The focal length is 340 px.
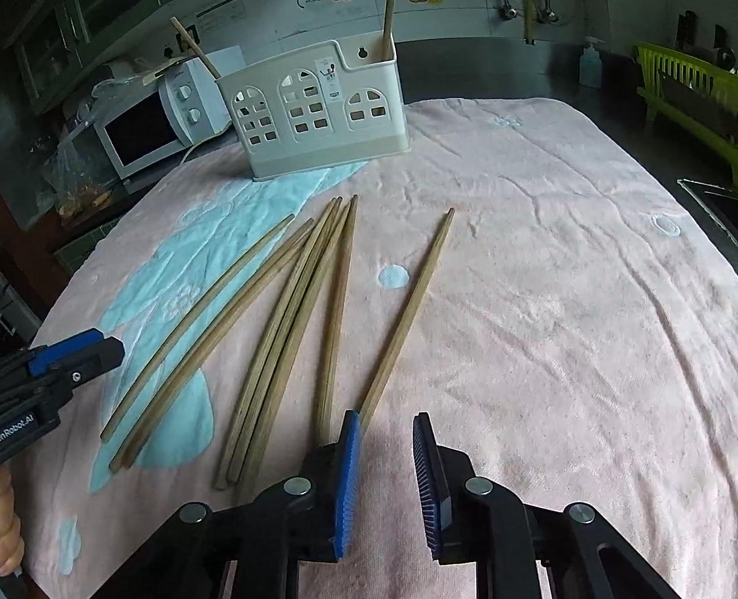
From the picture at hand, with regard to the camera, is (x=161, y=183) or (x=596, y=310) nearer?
(x=596, y=310)

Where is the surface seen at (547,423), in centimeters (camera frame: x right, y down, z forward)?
(7.7, 5.2, 12.7)

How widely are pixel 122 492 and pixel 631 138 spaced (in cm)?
71.4

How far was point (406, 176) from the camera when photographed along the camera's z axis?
31.0cm

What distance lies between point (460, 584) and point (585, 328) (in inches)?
5.42

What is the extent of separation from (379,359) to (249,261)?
15.2 cm

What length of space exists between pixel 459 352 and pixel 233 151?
1.893 feet

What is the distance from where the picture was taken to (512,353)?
156 mm

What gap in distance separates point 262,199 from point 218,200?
84mm

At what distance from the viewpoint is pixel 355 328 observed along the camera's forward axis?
0.19 meters

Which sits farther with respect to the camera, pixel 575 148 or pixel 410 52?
pixel 410 52

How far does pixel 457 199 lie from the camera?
26.3 centimetres

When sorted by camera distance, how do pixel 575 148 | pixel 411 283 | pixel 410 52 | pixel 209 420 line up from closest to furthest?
pixel 209 420, pixel 411 283, pixel 575 148, pixel 410 52

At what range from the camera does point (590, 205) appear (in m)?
0.23

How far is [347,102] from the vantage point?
31.5 cm

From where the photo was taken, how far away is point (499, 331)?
0.17 m

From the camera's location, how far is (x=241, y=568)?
4.7 centimetres

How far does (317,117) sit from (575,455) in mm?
366

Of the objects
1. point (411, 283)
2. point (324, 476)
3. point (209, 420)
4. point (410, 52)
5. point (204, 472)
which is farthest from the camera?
point (410, 52)

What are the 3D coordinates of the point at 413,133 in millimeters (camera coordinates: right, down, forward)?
(54, -214, 400)

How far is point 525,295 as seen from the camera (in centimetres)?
18.0

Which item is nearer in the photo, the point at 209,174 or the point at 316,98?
the point at 316,98

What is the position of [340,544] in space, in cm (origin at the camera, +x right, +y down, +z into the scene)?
(-0.7, 5.3, 6.1)
